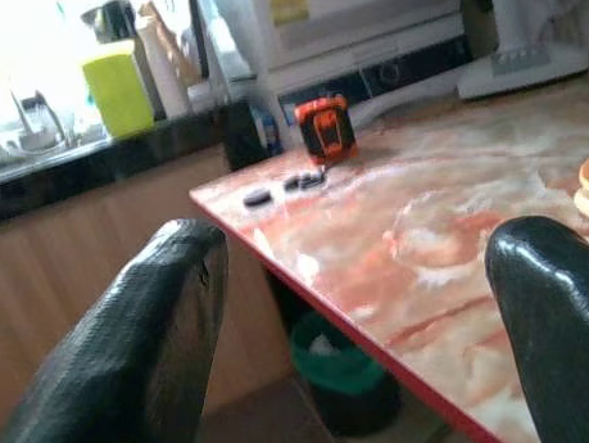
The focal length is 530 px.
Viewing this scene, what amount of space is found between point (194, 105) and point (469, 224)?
0.960 metres

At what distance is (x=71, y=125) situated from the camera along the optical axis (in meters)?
1.559

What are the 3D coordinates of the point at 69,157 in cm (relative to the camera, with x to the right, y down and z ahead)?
(-48.6, -14.1, 114.4)

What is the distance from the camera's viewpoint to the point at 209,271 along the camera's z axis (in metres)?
0.095

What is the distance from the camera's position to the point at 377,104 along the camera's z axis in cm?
121.4

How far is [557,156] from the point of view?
1.730 feet

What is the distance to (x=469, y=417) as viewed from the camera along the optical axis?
9.71 inches

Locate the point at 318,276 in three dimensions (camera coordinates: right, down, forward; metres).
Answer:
(0.021, 0.046, 0.440)

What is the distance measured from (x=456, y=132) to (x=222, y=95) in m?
0.719

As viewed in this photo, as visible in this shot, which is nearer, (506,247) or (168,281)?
(168,281)

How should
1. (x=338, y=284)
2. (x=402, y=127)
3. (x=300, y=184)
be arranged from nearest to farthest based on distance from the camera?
(x=338, y=284), (x=300, y=184), (x=402, y=127)

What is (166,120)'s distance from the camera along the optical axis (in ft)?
4.030

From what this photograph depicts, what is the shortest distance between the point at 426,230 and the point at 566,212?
116 millimetres

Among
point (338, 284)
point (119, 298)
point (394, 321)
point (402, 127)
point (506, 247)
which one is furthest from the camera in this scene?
point (402, 127)

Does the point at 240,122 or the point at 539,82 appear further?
the point at 240,122

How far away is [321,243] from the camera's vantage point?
509 millimetres

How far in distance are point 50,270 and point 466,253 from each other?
1038 millimetres

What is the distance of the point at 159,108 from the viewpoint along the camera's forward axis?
126.5 centimetres

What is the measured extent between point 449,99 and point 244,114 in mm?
484

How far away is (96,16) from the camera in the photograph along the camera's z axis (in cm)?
132.0

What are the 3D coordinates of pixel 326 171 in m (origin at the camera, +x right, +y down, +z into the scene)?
(0.048, -0.075, 0.764)

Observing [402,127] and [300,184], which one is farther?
[402,127]

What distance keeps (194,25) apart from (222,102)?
186mm
